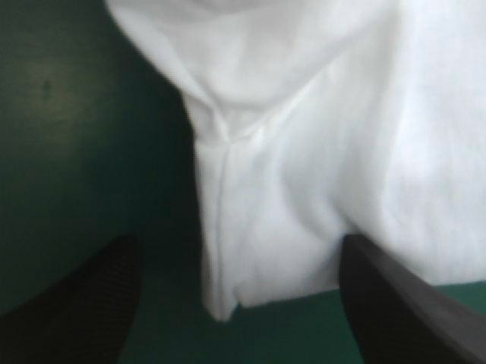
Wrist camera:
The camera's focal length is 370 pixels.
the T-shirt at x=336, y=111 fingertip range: 0.05 m
